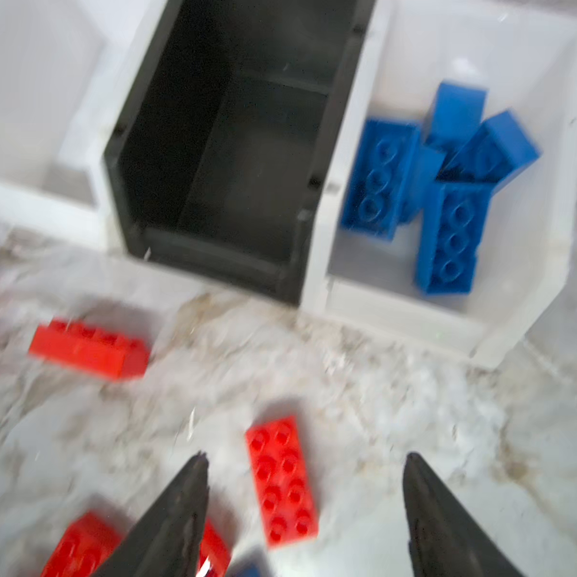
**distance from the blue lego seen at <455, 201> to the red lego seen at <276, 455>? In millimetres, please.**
It comes to 187 millimetres.

